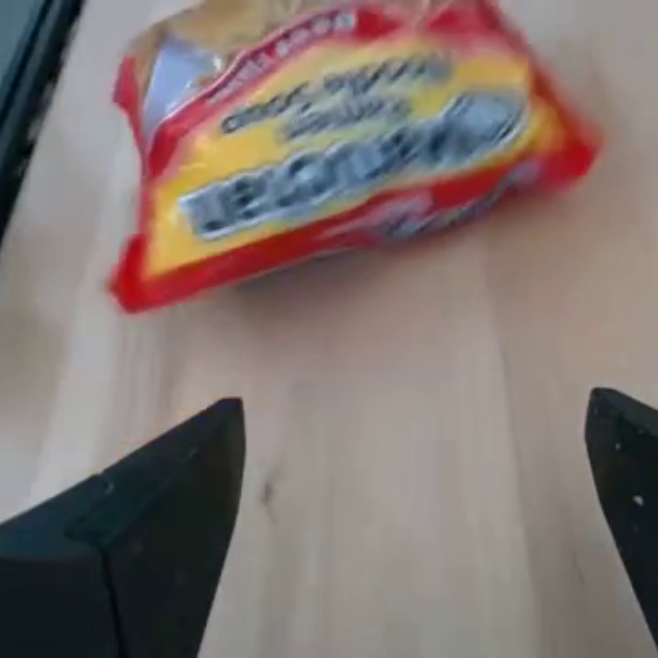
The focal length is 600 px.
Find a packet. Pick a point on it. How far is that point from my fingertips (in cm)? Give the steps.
Where the fingertips would meet: pixel (407, 432), depth ~ 10.9 cm
Packet: pixel (337, 136), depth ~ 15.8 cm
Ahead = object depth - fingertip depth = 15.8 - 10.9 = 4.9 cm
Right of the fingertips ~ -1.4 cm
Down from the fingertips ~ -7.0 cm
Total distance = sqrt(ahead**2 + right**2 + down**2) = sqrt(4.9**2 + (-1.4)**2 + (-7.0)**2) = 8.7 cm
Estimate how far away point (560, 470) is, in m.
0.138
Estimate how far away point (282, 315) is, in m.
0.180
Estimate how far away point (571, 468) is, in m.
0.138
